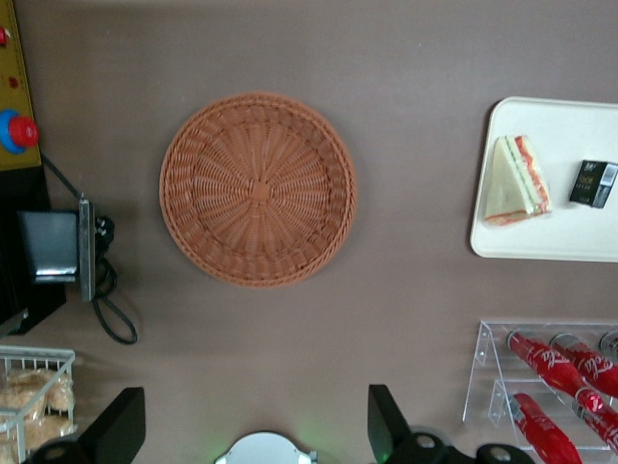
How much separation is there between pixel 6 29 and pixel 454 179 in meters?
0.686

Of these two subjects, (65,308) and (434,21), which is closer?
(434,21)

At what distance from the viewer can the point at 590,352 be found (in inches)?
26.36

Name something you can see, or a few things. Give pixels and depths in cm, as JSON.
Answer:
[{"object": "sandwich", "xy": [516, 180], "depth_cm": 57.9}, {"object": "basket", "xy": [258, 186], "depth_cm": 61.6}, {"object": "tray", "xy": [569, 240], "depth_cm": 68.1}]

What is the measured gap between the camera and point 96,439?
0.107 metres

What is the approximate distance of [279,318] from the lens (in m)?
0.695

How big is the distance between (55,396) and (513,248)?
83.8 centimetres

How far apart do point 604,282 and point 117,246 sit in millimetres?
870

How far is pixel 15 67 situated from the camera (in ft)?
1.777

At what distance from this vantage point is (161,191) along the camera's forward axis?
1.875 feet

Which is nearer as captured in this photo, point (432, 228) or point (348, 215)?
point (348, 215)

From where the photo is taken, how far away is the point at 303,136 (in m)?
0.594

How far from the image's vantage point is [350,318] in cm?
70.2

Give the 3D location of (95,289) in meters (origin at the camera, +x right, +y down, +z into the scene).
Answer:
(-0.329, 0.088, 0.598)

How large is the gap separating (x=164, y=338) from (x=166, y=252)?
0.163 metres

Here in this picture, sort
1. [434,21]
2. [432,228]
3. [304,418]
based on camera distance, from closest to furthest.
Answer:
[434,21] < [432,228] < [304,418]

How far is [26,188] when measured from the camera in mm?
565

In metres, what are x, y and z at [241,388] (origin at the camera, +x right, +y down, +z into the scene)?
(-0.127, 0.295, 0.729)
